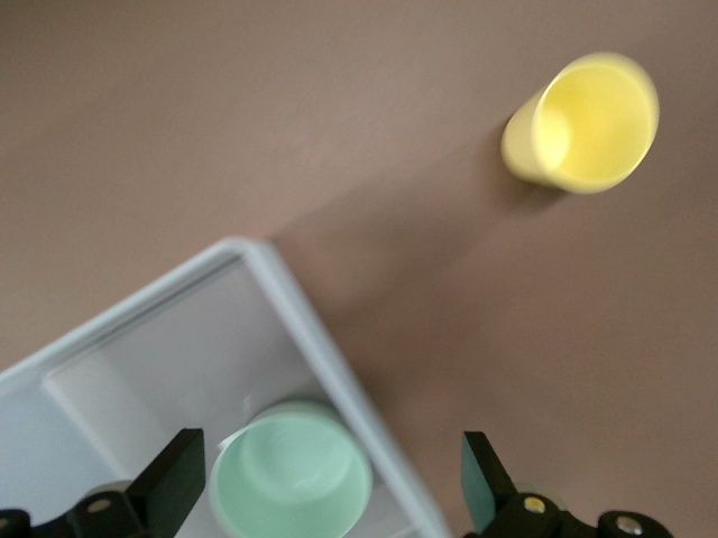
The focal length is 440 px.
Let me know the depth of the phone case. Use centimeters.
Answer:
not in the image
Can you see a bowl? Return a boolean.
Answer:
true
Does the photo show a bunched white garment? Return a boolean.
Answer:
false
